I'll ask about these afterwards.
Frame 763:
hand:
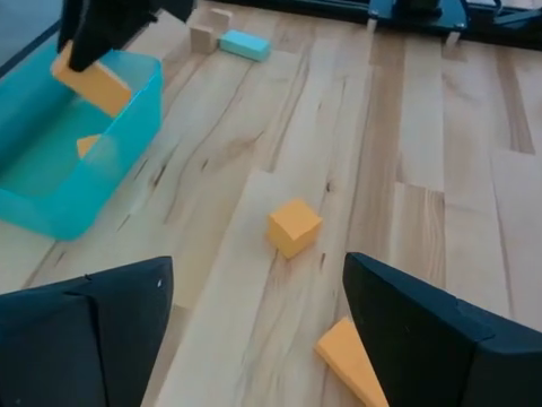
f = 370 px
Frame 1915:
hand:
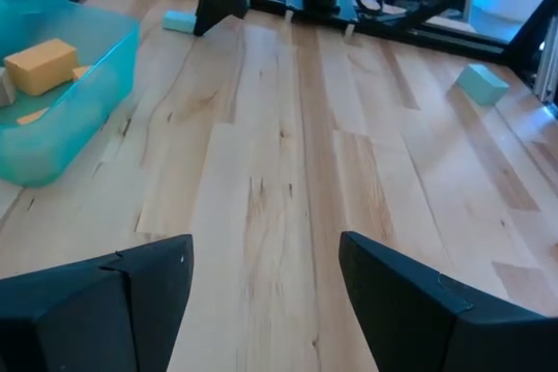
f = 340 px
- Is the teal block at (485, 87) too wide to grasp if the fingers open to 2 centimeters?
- yep
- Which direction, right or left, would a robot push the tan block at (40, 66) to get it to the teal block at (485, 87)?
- right
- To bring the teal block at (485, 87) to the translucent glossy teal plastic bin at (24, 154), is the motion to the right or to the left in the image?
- left
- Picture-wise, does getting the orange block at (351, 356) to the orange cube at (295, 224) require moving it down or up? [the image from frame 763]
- up
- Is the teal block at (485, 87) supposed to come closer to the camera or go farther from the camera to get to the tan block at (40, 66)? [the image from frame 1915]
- closer
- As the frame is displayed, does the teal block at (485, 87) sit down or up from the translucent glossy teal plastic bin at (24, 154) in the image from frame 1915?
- up
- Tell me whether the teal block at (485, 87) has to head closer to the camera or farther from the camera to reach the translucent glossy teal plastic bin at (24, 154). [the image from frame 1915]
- closer
